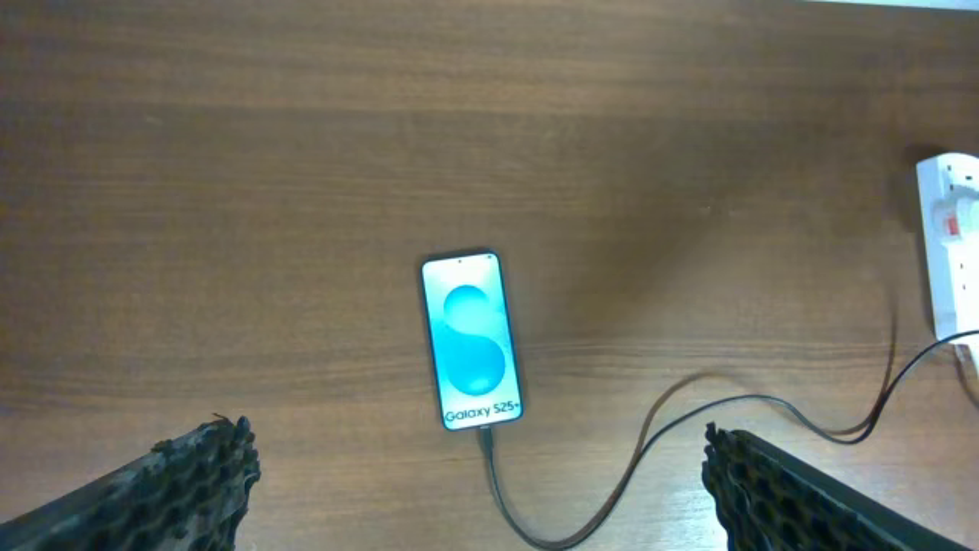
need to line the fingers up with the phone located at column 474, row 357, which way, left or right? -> Left, as far as I can tell.
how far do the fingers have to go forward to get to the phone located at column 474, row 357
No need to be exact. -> It's 0.31 m.
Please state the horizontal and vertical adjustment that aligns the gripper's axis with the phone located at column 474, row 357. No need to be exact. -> It's 0.01 m left and 0.20 m down.
